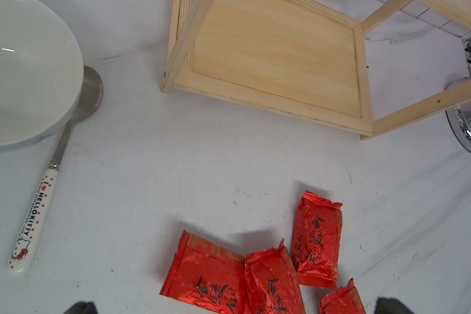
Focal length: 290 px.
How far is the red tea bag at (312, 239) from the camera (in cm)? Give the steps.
Actual size ≈ 5.3 cm
Endpoints: (292, 238), (339, 241)
Size in pixels = √((339 - 292)² + (241 - 238)²) = 47 px
Distance = focal length × actual size / size in pixels = 290 × 5.3 / 47 = 32.7 cm
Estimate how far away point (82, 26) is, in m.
0.304
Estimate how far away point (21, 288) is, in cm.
23.2
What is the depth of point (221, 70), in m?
0.337
